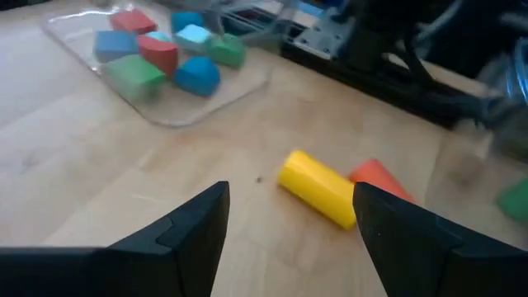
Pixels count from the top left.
(1) Looking at the image, does the orange block at 379,178 sit to the right of the end effector? Write 1 for yes and 0 for no.
Solution: 1
(2) For this frame, decide whether the end effector is aligned with the yellow cylinder at 318,187 to within 2cm. Write 1 for yes and 0 for no.
Solution: 0
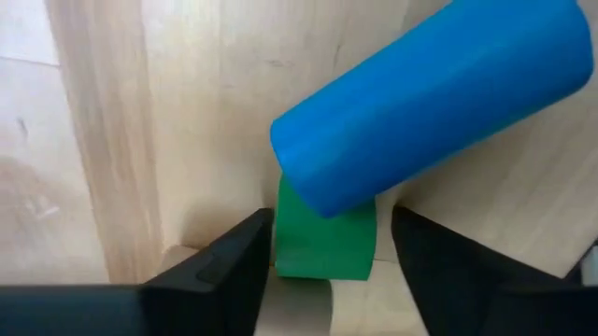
(3) Looking at the image, does the blue cylinder at 430,103 sit to the right of the end effector? Write 1 for yes and 0 for no.
Solution: 1
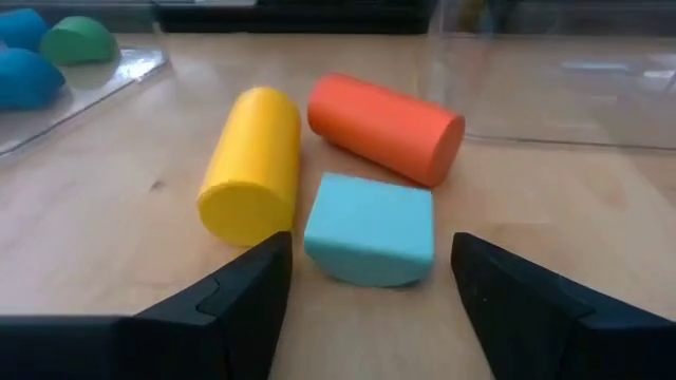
(4) Looking at the image, does the yellow cylinder at 251,164 sit to the right of the end effector? Write 1 for yes and 0 for no.
Solution: 0
